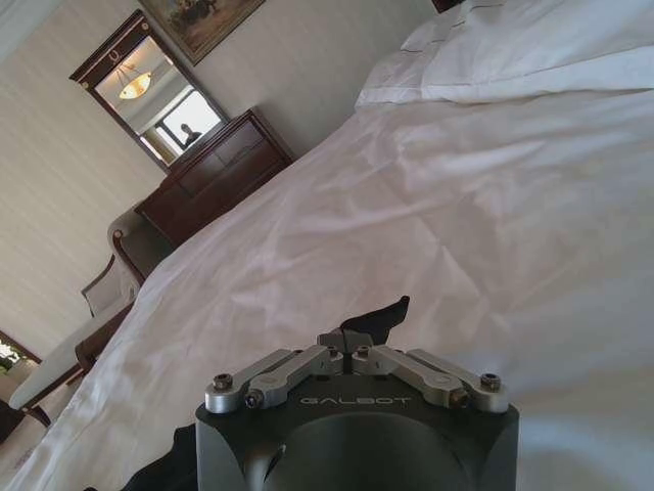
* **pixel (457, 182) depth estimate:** 49.8cm
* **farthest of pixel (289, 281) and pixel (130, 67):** pixel (130, 67)
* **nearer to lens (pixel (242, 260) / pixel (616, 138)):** pixel (616, 138)
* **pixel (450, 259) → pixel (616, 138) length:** 17.7cm
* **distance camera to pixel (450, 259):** 39.9cm
